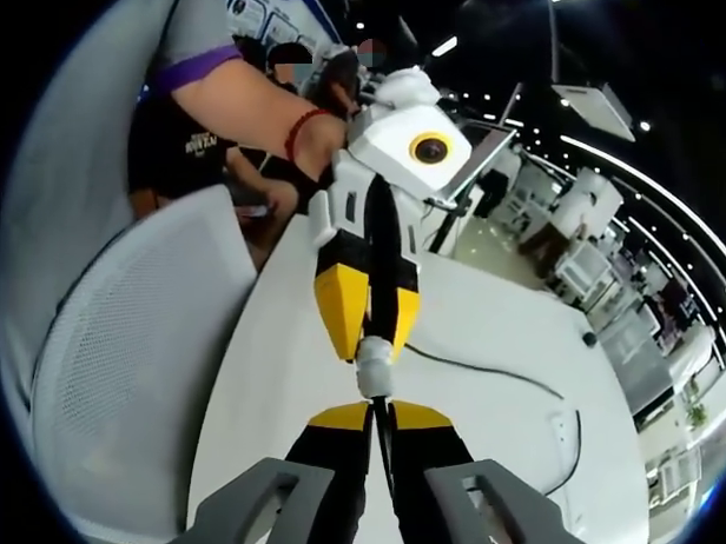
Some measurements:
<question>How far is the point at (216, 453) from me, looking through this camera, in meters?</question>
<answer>0.178 m</answer>
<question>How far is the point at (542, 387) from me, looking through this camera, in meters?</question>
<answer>0.389 m</answer>
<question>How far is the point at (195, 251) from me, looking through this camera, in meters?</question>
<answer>0.269 m</answer>
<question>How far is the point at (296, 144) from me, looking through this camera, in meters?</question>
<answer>0.221 m</answer>
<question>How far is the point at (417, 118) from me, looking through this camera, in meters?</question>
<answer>0.129 m</answer>
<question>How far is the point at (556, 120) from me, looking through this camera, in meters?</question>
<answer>3.125 m</answer>
